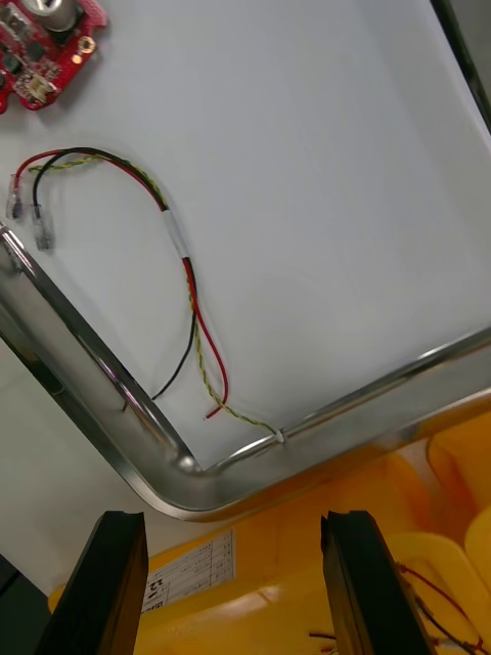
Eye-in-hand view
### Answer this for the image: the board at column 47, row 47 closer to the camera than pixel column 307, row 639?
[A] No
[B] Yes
[B] Yes

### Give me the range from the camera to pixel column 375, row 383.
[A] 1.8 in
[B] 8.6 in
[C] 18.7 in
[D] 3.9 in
[B] 8.6 in

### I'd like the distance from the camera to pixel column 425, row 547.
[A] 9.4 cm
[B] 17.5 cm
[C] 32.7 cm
[B] 17.5 cm

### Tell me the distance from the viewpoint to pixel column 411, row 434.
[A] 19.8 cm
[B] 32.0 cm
[A] 19.8 cm

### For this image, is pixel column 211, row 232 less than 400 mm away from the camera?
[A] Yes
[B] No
[A] Yes

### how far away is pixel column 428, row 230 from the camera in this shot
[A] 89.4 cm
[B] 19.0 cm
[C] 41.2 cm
[B] 19.0 cm

